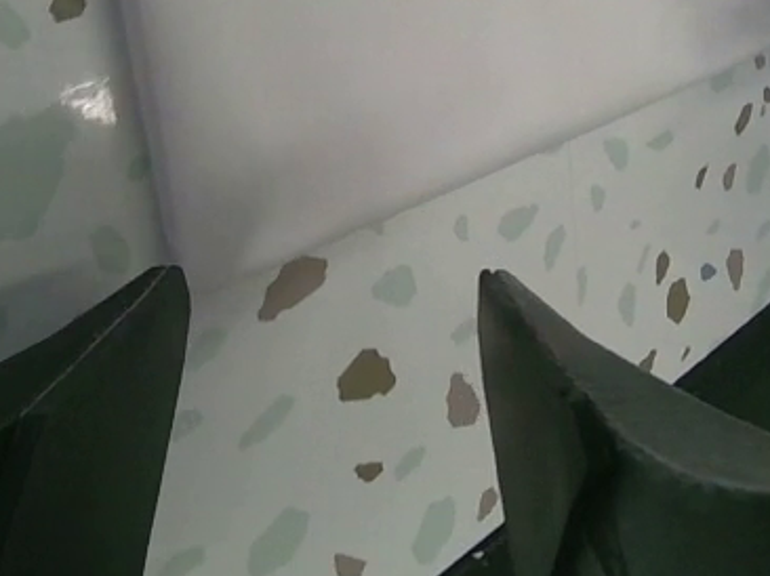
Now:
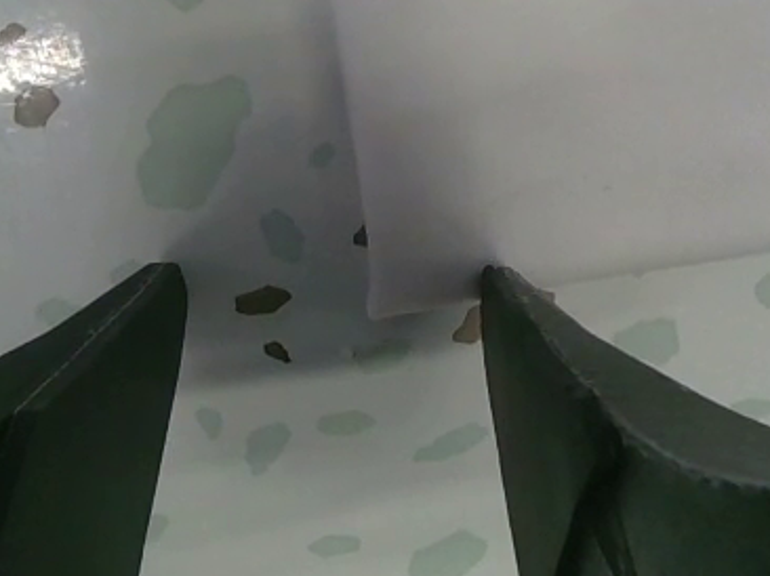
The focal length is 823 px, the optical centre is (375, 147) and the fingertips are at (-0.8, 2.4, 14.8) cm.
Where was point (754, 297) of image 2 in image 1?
[455, 235]
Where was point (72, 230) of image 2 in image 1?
out of view
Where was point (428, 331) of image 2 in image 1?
[237, 316]
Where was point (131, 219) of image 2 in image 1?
out of view
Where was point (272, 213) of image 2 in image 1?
[99, 229]
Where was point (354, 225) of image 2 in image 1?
[169, 229]
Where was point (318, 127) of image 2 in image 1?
[132, 143]
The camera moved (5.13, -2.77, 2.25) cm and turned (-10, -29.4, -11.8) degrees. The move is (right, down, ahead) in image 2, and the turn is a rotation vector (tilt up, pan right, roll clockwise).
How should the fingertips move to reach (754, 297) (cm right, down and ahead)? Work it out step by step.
Same point in image 1: (455, 235)
Lens distortion: small
Without the rotation = (455, 235) rotated by (10, 29.4, 11.8) degrees = (936, 160)
Parallax in x = 936 - 754 = 182 px
Pixels from centre = 936 - 375 = 561 px
Depth = (focal length * move right - pixels from centre * move ahead) / parallax = (823 * 5.13 - 561 * 2.25) / 182 = (4221.99 - 1262.25) / 182 = 2959.74 / 182 = 16.3 cm
Right of the camera = (x - centre x) * depth / focal length = (754 - 375) * 16.3 / 823 = 7.5 cm
Down from the camera = (y - centre y) * depth / focal length = (297 - 147) * 16.3 / 823 = 3.0 cm
From the fingertips = (right, down, depth) - fingertips = (7.5, 3.0, 16.3) - (-0.8, 2.4, 14.8) = (8.3, 0.6, 1.5) cm
Would closing now pinch that exact spot? no
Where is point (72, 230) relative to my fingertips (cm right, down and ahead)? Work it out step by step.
Same point in image 1: out of view, so can't triangulate
Depth ~ 14.4 cm
Right of the camera = (x - centre x) * depth / focal length = (72 - 375) * 14.4 / 823 = -5.3 cm
Down from the camera = (y - centre y) * depth / focal length = (230 - 147) * 14.4 / 823 = 1.5 cm
From the fingertips = (right, down, depth) - fingertips = (-5.3, 1.5, 14.4) - (-0.8, 2.4, 14.8) = (-4.5, -0.9, -0.4) cm
Would closing now pinch that exact spot? maybe
